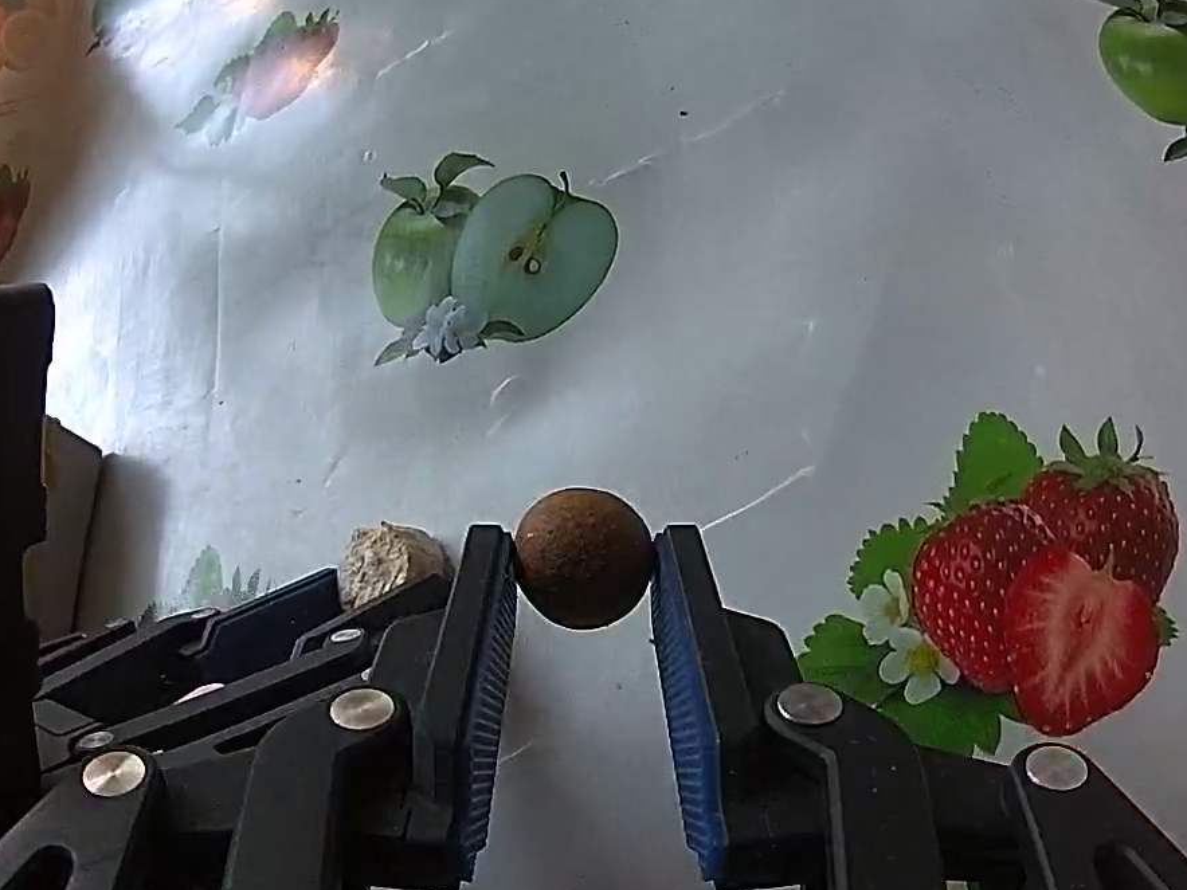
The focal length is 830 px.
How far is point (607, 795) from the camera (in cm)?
17.0
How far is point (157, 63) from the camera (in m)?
0.414
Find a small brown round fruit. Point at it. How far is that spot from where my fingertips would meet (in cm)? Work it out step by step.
Where the fingertips would meet: pixel (582, 564), depth ≈ 12.9 cm
Small brown round fruit: pixel (588, 561), depth ≈ 11.3 cm
Forward = object depth − fingertip depth = 11.3 − 12.9 = -1.6 cm
Right of the fingertips ≈ 0.1 cm
Down from the fingertips ≈ -0.5 cm
Total distance = √(forward² + right² + down²) = √((-1.6)² + 0.1² + (-0.5)²) = 1.7 cm
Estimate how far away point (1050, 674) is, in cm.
13.7
